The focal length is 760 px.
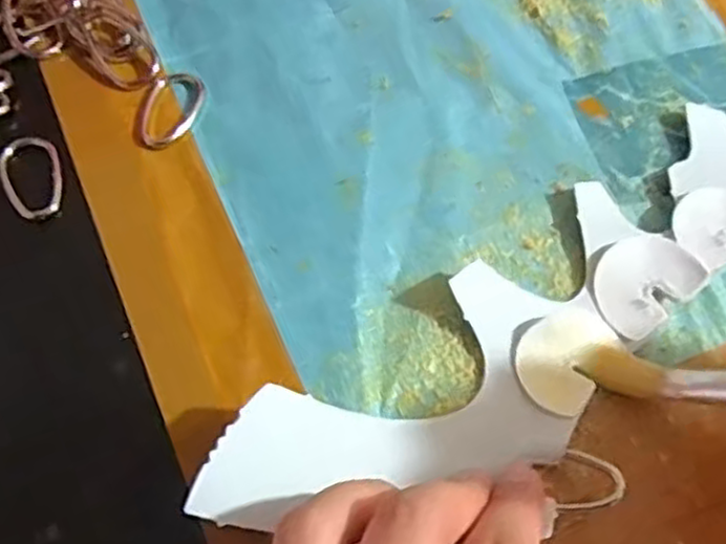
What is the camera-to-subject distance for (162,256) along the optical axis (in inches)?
10.01

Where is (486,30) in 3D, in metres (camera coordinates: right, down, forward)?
(0.049, -0.096, 0.306)

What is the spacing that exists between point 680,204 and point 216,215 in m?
0.160

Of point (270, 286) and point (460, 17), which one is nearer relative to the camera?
point (270, 286)

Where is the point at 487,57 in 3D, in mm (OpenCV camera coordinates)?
(49, -84, 299)

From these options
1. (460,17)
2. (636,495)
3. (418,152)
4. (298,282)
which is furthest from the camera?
(460,17)

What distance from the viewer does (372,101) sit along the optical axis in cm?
28.4

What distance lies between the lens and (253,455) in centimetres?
20.9

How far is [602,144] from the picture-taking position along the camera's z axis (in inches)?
11.10

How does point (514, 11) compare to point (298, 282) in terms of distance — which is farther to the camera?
point (514, 11)

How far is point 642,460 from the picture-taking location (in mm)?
227

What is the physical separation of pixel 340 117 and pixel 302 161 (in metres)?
0.024

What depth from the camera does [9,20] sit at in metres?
0.293

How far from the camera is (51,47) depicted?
0.294 metres

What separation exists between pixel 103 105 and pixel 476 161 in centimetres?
13.8

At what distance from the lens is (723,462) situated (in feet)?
0.747

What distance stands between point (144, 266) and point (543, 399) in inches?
5.34

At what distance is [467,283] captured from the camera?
24.0 cm

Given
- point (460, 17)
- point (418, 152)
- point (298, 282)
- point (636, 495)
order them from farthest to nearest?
point (460, 17) > point (418, 152) > point (298, 282) > point (636, 495)

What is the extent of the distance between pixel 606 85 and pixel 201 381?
0.190m

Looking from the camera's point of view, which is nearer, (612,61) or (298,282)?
(298,282)

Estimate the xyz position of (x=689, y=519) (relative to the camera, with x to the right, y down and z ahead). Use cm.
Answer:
(9.6, 7.3, 22.0)

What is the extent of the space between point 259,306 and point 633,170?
0.144 m
